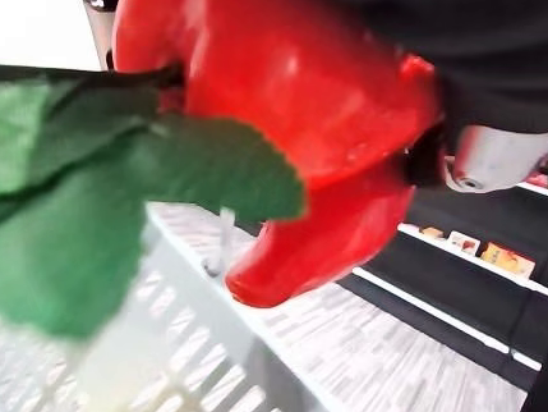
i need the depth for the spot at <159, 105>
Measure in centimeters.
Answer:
7.5
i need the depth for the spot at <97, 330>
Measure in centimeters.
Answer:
8.2
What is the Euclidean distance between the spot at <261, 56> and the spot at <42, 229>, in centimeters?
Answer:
5.5
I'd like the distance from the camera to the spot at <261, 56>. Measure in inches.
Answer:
2.7
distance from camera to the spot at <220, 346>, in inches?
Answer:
7.6
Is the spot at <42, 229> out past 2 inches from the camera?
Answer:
Yes.
